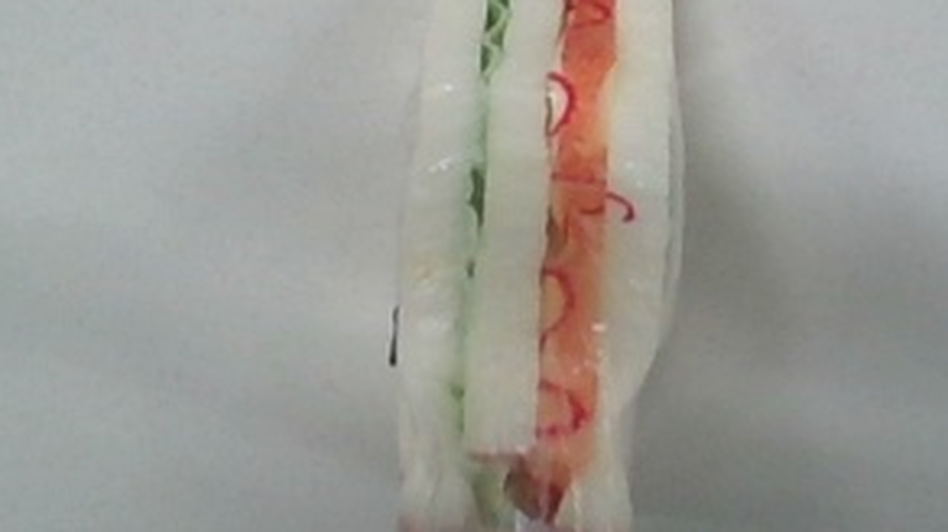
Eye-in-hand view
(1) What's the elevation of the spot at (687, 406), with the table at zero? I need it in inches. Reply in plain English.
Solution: Measured up from the table, the spot at (687, 406) is at 0.0 in.
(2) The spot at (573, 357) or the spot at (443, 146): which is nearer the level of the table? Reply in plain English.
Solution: Of the spot at (573, 357) and the spot at (443, 146), the spot at (443, 146) is lower.
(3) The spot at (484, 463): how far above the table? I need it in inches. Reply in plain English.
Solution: Measured up from the table, the spot at (484, 463) is at 4.1 in.
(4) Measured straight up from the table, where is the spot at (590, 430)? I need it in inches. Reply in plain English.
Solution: The spot at (590, 430) is 3.9 in above the table.
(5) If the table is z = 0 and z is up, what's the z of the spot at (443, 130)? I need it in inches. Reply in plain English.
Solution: Relative to the table, the height of the spot at (443, 130) is 2.7 in.
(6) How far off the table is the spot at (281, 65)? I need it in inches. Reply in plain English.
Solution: Measured up from the table, the spot at (281, 65) is at 0.0 in.
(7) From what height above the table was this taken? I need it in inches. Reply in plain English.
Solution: The camera is 11.8 in above the table.
